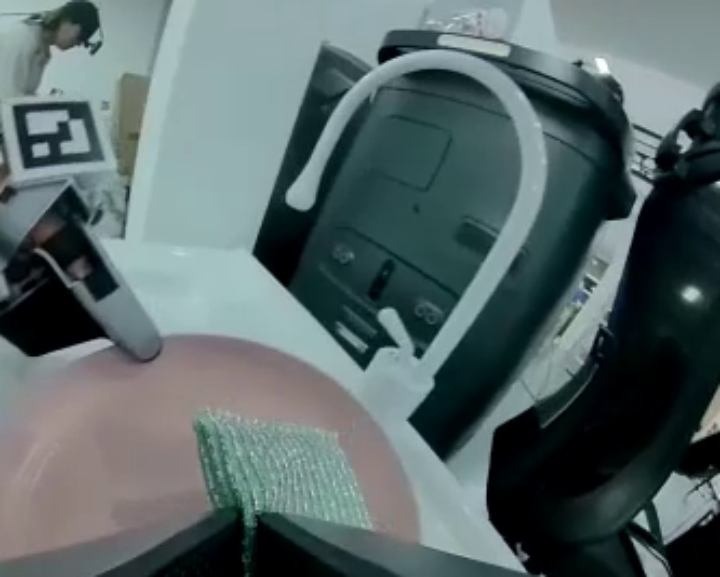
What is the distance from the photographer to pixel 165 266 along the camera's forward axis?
48.1 centimetres

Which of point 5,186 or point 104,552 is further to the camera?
point 5,186

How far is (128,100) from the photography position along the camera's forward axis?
114.5cm

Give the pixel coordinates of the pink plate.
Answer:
(65,467)

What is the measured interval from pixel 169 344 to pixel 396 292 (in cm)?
52.1

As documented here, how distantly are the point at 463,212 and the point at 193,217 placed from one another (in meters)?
0.495

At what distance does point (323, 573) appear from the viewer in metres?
0.063

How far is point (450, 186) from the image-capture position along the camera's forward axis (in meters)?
0.627

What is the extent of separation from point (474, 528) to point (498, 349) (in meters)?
0.376

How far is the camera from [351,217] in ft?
2.455

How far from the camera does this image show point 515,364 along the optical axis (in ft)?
2.119

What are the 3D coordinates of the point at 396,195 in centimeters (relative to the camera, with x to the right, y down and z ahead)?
(7.7, -18.5, 68.4)

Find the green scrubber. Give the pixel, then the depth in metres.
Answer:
(290, 467), 0.120 metres

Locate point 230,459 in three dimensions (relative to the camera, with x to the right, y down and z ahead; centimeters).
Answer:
(-4.7, 6.5, 10.7)

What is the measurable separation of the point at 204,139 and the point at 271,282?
0.281m

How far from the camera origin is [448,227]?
0.629 metres

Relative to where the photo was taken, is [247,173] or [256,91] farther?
[247,173]

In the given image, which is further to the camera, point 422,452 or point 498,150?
point 498,150

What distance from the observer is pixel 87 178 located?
0.150 metres
